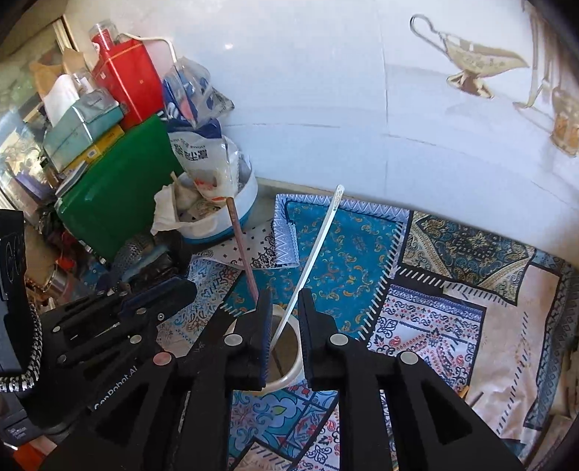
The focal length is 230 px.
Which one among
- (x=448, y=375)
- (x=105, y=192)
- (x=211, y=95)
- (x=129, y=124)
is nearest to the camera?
(x=448, y=375)

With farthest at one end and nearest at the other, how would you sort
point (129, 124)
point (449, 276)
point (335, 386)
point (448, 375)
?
1. point (129, 124)
2. point (449, 276)
3. point (448, 375)
4. point (335, 386)

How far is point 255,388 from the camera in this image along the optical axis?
0.07 meters

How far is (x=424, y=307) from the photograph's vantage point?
0.886 ft

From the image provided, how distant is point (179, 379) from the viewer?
0.06 meters

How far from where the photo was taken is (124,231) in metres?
0.37

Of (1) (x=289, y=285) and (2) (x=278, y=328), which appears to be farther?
(1) (x=289, y=285)

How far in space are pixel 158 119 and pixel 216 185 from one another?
0.712 ft

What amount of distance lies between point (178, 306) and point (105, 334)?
0.06 metres

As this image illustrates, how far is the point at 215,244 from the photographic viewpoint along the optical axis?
0.39m

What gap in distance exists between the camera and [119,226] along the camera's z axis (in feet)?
1.17

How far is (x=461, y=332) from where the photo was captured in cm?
23.2

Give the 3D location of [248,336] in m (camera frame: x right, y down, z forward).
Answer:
(-0.016, 0.040, 0.084)

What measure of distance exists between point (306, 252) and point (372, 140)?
0.20m

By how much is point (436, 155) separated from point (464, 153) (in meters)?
0.04

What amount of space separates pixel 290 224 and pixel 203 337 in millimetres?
239

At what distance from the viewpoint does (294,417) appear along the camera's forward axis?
0.22 metres

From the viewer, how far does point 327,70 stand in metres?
0.22

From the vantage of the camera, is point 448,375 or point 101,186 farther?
point 101,186

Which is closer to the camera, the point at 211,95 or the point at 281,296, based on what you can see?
the point at 211,95

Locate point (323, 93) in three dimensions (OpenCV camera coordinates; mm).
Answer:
(44, -180, 248)

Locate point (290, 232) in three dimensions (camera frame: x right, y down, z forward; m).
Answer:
(0.002, -0.006, 0.382)

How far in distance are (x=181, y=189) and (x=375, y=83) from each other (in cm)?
37.6
